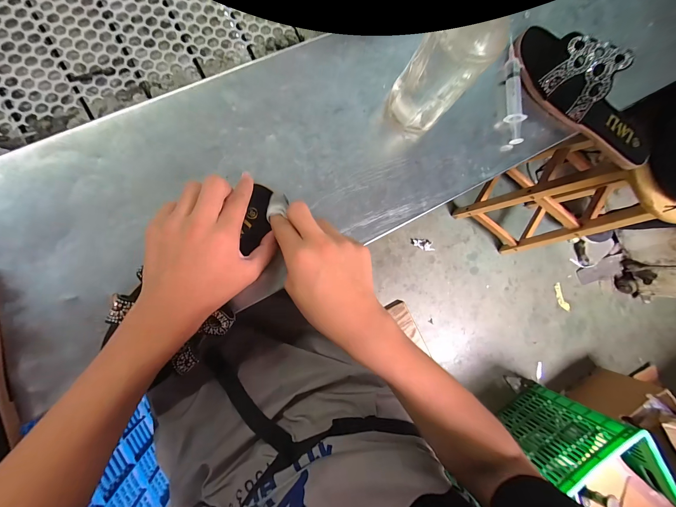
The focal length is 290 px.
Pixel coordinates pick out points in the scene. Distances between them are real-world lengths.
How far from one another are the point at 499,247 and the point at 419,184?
3.392ft

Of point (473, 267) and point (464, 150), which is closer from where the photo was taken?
point (464, 150)

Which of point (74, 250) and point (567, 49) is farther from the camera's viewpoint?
point (567, 49)

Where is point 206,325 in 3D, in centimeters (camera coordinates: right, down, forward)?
(-13.1, 7.2, 28.4)

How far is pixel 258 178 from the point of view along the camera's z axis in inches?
12.89

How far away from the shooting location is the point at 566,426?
0.973 meters

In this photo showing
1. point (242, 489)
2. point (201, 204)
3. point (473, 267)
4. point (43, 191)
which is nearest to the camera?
point (201, 204)

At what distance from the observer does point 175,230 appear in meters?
0.252

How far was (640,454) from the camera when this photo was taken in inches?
33.91

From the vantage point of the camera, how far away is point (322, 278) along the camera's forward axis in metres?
0.258

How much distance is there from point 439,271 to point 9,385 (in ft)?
3.810

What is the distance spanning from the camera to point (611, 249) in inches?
49.42

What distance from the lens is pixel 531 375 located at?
121.4cm

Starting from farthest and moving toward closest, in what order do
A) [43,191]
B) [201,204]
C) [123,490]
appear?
[123,490] > [43,191] > [201,204]

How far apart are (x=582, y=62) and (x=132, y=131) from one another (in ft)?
1.736

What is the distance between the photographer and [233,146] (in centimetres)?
32.0

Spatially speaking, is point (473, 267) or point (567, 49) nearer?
point (567, 49)

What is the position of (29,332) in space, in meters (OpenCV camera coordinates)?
(-0.308, 0.079, 0.284)

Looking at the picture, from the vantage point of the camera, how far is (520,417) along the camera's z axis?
3.617 feet

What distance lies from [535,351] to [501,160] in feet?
3.837

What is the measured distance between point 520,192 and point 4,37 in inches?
44.00

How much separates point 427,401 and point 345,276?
0.490 ft

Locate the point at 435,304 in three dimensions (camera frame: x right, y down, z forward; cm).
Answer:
(39.6, 20.6, 116.2)
